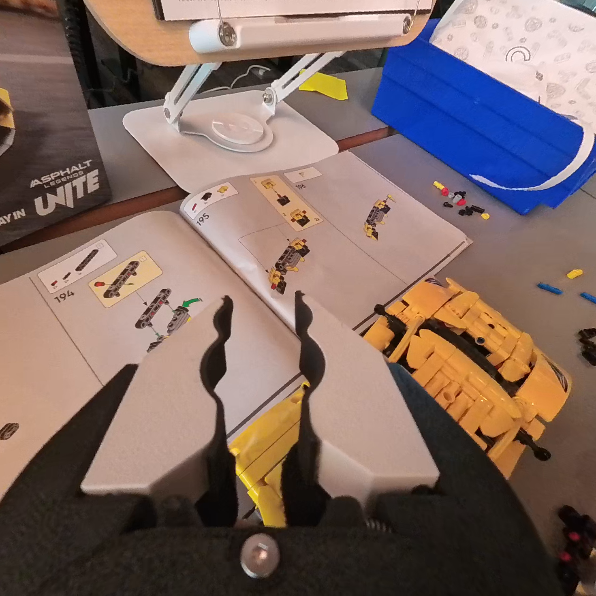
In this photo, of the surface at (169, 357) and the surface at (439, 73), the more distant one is the surface at (439, 73).
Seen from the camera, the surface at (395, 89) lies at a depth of forty-nine centimetres.
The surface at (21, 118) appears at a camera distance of twenty-one centimetres.
